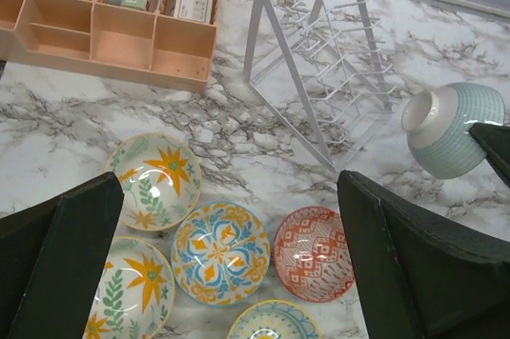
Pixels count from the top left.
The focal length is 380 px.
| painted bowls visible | YES |
